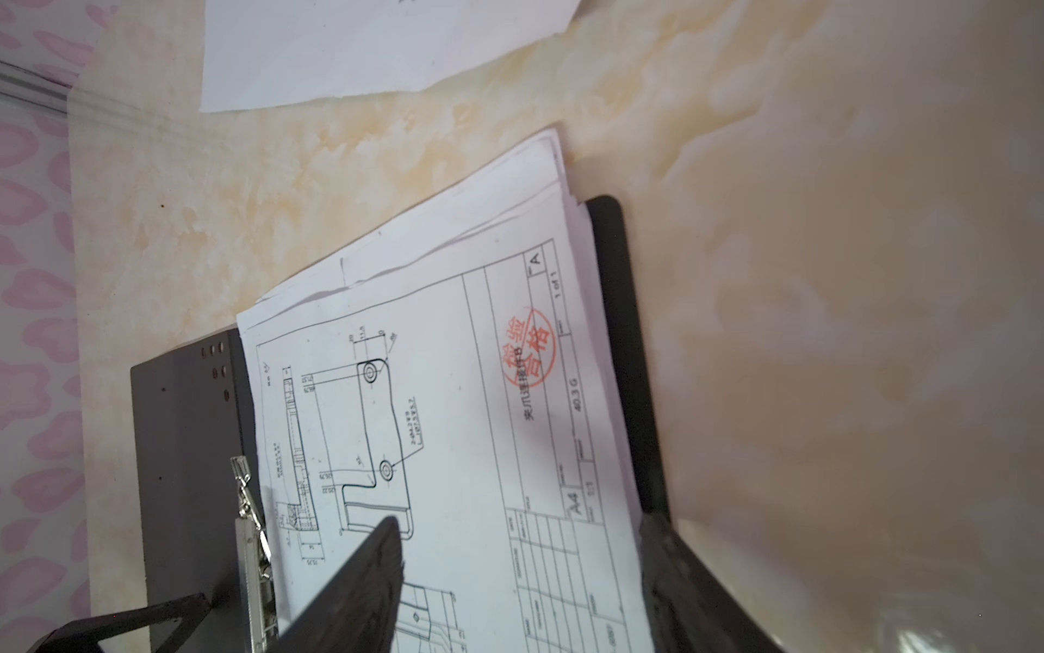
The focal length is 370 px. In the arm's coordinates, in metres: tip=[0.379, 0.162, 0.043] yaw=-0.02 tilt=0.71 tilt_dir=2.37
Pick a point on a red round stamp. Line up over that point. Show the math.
Red round stamp: pixel (530, 352)
Where the gripper would land: (559, 496)
Gap right in the picture ≈ -0.010 m
Gap up in the picture ≈ 0.043 m
Picture right, in the arm's axes = (cos(yaw), sin(yaw)) = (cos(-0.02), sin(-0.02)) = (1.000, -0.020)
Picture up, in the arm's axes = (-sin(yaw), cos(yaw)) = (0.020, 1.000)
Move = gap right × picture right + gap up × picture up = -0.010 × (1.000, -0.020) + 0.043 × (0.020, 1.000) = (-0.009, 0.043) m
Target = tip + move = (0.379, 0.162) + (-0.009, 0.043) = (0.370, 0.205) m
Distance to move = √((-0.009)² + 0.043²) = 0.044 m
Lined up before the move (within 0.02 m)? 0.044 ≥ 0.02, so no
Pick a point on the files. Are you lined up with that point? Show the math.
Files: pixel (452, 452)
Where the gripper would land: (559, 496)
Gap right in the picture ≈ -0.045 m
Gap up in the picture ≈ 0.006 m
Picture right, in the arm's axes = (cos(yaw), sin(yaw)) = (cos(-0.02), sin(-0.02)) = (1.000, -0.020)
Picture up, in the arm's axes = (-sin(yaw), cos(yaw)) = (0.020, 1.000)
Move = gap right × picture right + gap up × picture up = -0.045 × (1.000, -0.020) + 0.006 × (0.020, 1.000) = (-0.045, 0.007) m
Target = tip + move = (0.379, 0.162) + (-0.045, 0.007) = (0.334, 0.169) m
Distance to move = √((-0.045)² + 0.007²) = 0.046 m
Lined up (within 0.02 m)? 0.046 ≥ 0.02, so no
